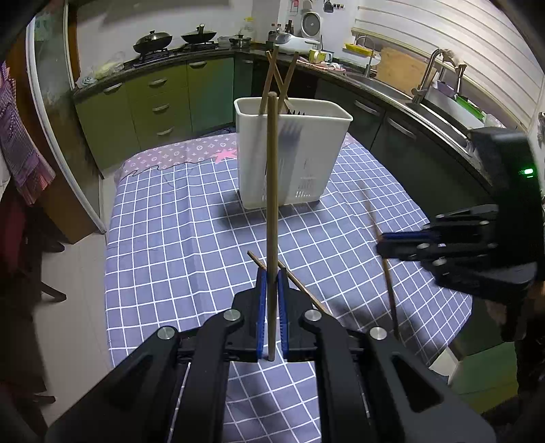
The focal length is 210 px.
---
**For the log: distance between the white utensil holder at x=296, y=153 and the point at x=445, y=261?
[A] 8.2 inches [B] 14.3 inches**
[A]

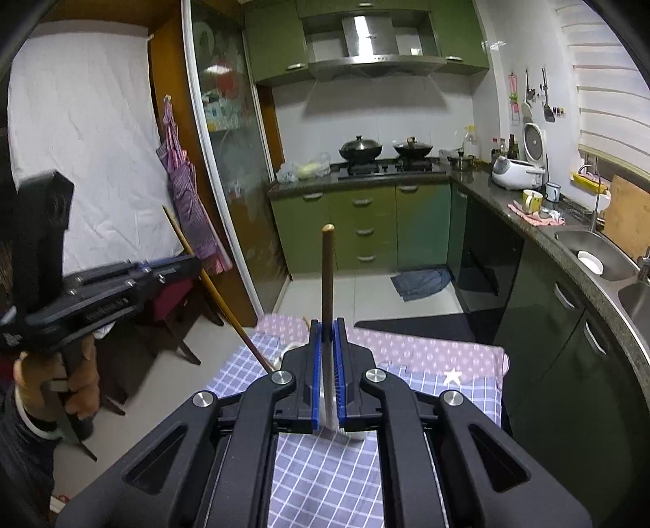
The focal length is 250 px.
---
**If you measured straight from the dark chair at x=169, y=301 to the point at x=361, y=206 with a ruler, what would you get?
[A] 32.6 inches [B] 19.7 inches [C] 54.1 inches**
[C]

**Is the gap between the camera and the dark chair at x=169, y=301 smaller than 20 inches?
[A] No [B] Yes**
[A]

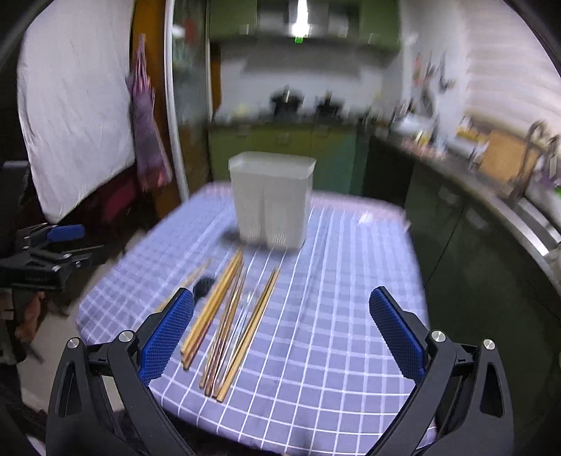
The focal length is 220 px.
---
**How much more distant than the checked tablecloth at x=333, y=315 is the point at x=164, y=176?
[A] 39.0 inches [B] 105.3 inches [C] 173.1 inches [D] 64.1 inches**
[A]

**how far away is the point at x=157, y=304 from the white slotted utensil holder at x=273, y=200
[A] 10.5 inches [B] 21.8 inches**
[A]

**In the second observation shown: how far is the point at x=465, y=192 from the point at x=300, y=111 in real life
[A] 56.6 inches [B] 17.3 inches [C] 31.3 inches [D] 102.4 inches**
[A]

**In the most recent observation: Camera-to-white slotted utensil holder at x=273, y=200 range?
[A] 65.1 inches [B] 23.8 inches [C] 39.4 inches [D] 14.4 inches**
[D]

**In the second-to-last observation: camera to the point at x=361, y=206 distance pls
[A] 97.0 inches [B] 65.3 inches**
[B]

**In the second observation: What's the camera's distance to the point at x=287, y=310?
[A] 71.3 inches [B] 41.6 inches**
[A]

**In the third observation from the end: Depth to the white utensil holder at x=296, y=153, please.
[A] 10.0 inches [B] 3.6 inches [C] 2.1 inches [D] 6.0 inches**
[A]

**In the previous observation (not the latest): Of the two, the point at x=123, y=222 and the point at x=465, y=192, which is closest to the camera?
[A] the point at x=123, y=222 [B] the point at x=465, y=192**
[A]

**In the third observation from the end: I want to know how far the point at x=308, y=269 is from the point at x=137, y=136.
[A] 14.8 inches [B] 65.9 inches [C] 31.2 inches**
[B]

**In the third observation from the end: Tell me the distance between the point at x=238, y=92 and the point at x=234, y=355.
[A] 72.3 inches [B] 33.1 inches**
[A]

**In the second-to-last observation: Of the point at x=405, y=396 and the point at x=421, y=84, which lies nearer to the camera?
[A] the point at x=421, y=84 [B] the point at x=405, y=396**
[B]

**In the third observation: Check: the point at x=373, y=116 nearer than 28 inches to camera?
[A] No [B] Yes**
[A]

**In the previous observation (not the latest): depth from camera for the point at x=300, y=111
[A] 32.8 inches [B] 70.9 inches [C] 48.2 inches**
[B]

